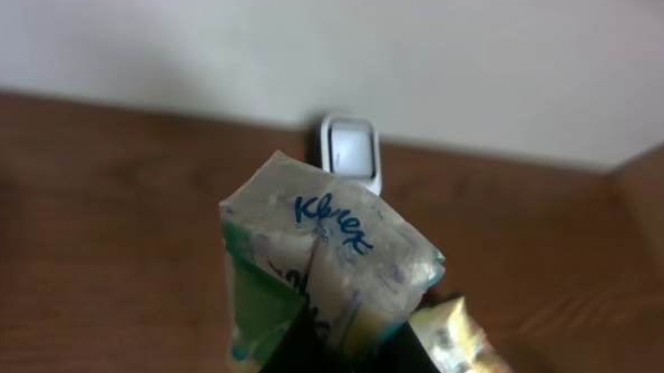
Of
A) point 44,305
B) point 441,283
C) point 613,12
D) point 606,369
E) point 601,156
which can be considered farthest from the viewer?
point 601,156

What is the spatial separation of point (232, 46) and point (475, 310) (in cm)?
50.4

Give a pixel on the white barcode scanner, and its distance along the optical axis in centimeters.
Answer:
(351, 154), 49.1 centimeters

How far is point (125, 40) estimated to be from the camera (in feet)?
1.274

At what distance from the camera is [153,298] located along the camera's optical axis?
15.50 inches

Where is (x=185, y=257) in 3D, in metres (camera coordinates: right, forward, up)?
(-0.170, 0.424, -0.083)

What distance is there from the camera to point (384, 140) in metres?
0.628

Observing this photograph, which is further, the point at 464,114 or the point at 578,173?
the point at 578,173

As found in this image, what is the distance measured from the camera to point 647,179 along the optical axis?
835mm

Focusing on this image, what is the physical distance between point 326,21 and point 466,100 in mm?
269

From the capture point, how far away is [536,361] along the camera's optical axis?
0.554 metres

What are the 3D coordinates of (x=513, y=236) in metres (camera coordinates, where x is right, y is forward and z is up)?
(0.335, 0.655, -0.093)

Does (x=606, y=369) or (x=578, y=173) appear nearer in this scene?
(x=606, y=369)

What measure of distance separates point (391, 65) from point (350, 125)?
95 millimetres

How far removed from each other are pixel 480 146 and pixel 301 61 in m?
0.413

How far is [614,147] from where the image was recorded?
2.483ft

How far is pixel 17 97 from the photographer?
1.412 ft

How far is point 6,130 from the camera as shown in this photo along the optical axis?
16.16 inches
